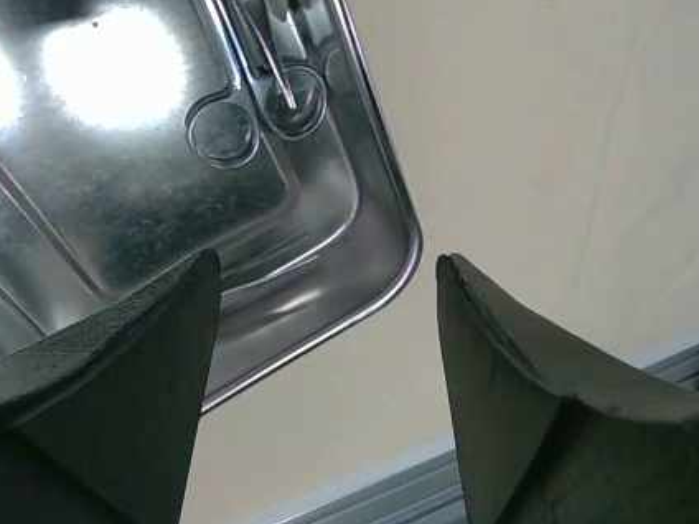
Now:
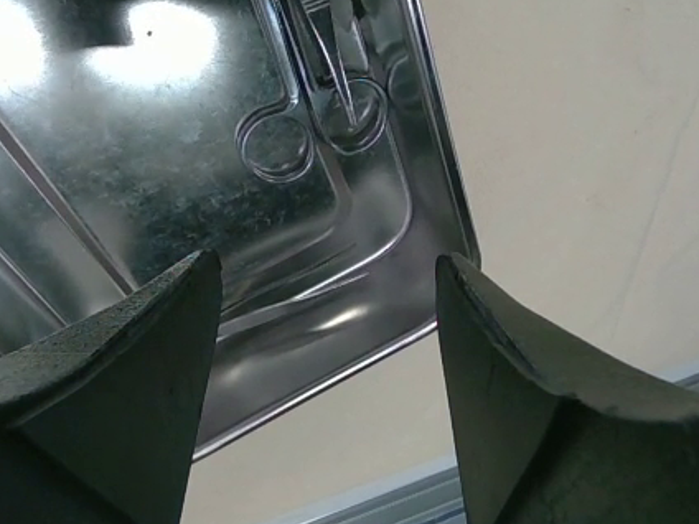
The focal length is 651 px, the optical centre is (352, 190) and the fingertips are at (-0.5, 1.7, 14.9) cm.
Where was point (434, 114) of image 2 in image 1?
[367, 103]
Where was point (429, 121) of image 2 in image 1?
[364, 109]
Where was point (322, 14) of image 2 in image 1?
[257, 7]
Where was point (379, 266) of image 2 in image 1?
[332, 249]
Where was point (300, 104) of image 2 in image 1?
[243, 91]
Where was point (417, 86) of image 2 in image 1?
[351, 76]
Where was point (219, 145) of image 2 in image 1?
[167, 133]
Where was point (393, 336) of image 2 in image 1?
[343, 314]
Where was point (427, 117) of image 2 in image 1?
[363, 106]
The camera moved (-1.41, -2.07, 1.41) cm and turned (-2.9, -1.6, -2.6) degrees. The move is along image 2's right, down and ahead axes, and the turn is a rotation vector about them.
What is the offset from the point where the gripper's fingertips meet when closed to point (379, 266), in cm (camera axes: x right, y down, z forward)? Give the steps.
In image 1: (332, 249)
Lens distortion: small
Without the rotation = (332, 249) rotated by (2.9, 1.6, 2.6) degrees = (348, 215)
Parallax in y = 215 - 266 = -51 px
Pixels from centre = 215 - 190 = 25 px
Depth = (focal length * move down - pixels from centre * move ahead) / parallax = (651 * (-2.07) - 25 * 1.41) / (-51) = (-1347.57 - 35.25) / (-51) = -1382.82 / (-51) = 27.1 cm
Right of the camera = (x - centre x) * depth / focal length = (379 - 352) * 27.1 / 651 = 1.1 cm
Down from the camera = (y - centre y) * depth / focal length = (266 - 190) * 27.1 / 651 = 3.2 cm
Offset = (right, down, depth) - fingertips = (1.1, 3.2, 27.1) - (-0.5, 1.7, 14.9) = (1.6, 1.5, 12.2) cm
If I closed now, would that point be between the fingertips? no
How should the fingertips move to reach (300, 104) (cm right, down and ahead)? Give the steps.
In image 1: (243, 91)
Lens distortion: small
Without the rotation = (243, 91) rotated by (2.9, 1.6, 2.6) degrees = (266, 53)
Parallax in y = 53 - 104 = -51 px
Pixels from centre = 53 - 190 = -137 px
Depth = (focal length * move down - pixels from centre * move ahead) / parallax = (651 * (-2.07) - (-137) * 1.41) / (-51) = (-1347.57 - (-193.17)) / (-51) = -1154.4 / (-51) = 22.6 cm
Right of the camera = (x - centre x) * depth / focal length = (300 - 352) * 22.6 / 651 = -1.8 cm
Down from the camera = (y - centre y) * depth / focal length = (104 - 190) * 22.6 / 651 = -3.0 cm
Offset = (right, down, depth) - fingertips = (-1.8, -3.0, 22.6) - (-0.5, 1.7, 14.9) = (-1.3, -4.7, 7.7) cm
If I closed now, would that point be between the fingertips? no
